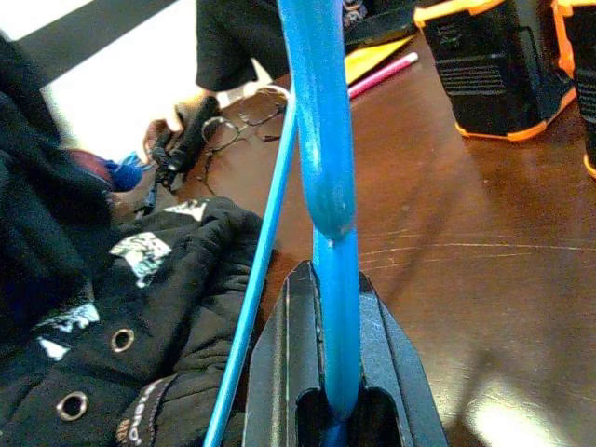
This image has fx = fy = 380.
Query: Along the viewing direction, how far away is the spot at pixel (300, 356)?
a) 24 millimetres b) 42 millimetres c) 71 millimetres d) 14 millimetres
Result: c) 71 millimetres
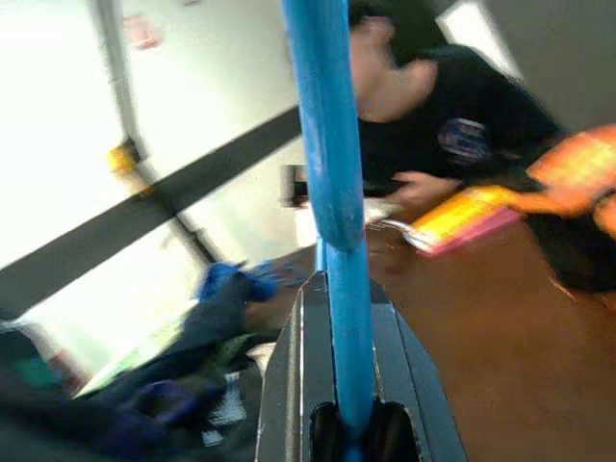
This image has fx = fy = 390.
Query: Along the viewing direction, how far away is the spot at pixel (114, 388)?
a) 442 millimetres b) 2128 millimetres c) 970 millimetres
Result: a) 442 millimetres
